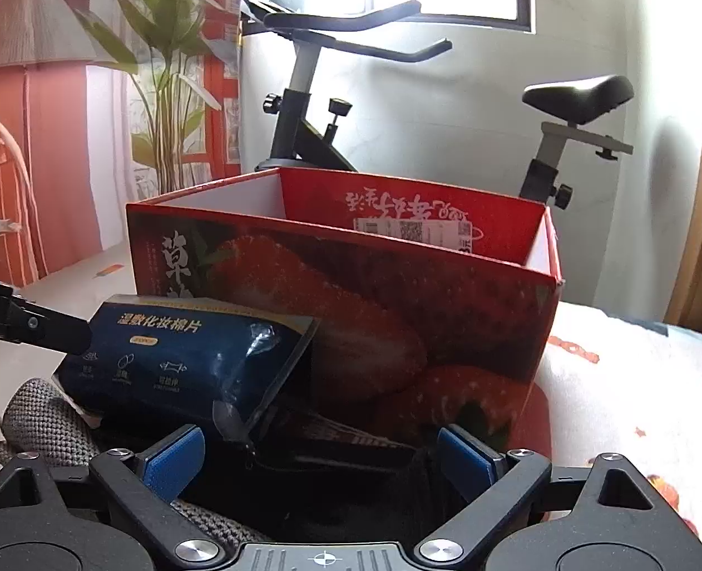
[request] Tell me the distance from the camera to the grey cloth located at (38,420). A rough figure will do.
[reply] about 18 cm
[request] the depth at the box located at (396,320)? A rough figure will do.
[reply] about 22 cm
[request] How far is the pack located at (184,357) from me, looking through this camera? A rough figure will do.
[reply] about 19 cm
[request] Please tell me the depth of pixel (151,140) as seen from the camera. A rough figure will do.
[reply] about 64 cm
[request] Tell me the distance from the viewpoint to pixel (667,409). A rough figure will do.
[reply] about 28 cm
